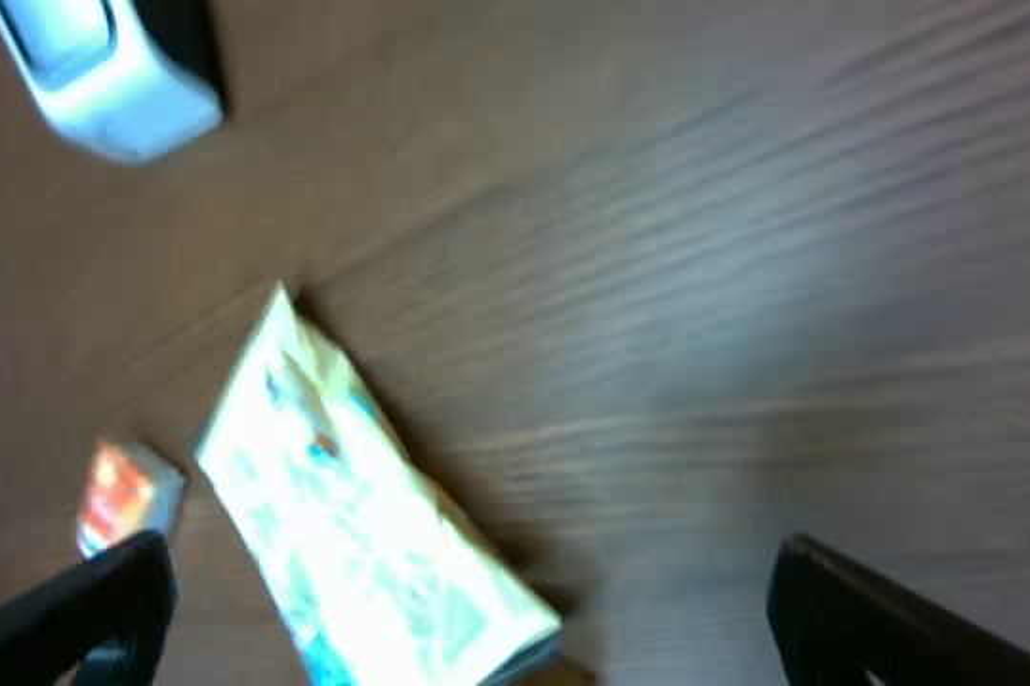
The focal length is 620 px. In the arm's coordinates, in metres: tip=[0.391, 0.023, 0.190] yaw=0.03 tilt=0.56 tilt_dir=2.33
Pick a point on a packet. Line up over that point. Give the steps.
Packet: at (369, 515)
Spot straight below the gripper: (641, 412)
Gap right in the image ~ -0.124 m
Gap up in the image ~ -0.053 m
Image right, in the arm's axes = (cos(yaw), sin(yaw)) = (cos(0.03), sin(0.03)) = (1.000, 0.030)
Image up, in the arm's axes = (-sin(yaw), cos(yaw)) = (-0.030, 1.000)
Move = gap right * image right + gap up * image up = -0.124 * (1.000, 0.030) + (-0.053) * (-0.030, 1.000) = (-0.122, -0.057) m
Target = tip + move = (0.391, 0.023) + (-0.122, -0.057) = (0.269, -0.034) m
Distance to move = sqrt((-0.122)**2 + (-0.057)**2) = 0.135 m
Lined up to begin with (within 0.02 m)? 0.135 >= 0.02, so no
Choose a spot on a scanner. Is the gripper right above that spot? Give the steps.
Scanner: at (111, 69)
Spot straight below the gripper: (641, 412)
Gap right in the image ~ -0.267 m
Gap up in the image ~ 0.175 m
Image right, in the arm's axes = (cos(yaw), sin(yaw)) = (cos(0.03), sin(0.03)) = (1.000, 0.030)
Image up, in the arm's axes = (-sin(yaw), cos(yaw)) = (-0.030, 1.000)
Move = gap right * image right + gap up * image up = -0.267 * (1.000, 0.030) + 0.175 * (-0.030, 1.000) = (-0.272, 0.167) m
Target = tip + move = (0.391, 0.023) + (-0.272, 0.167) = (0.119, 0.190) m
Distance to move = sqrt((-0.272)**2 + 0.167**2) = 0.319 m
Lined up (within 0.02 m)? 0.319 >= 0.02, so no
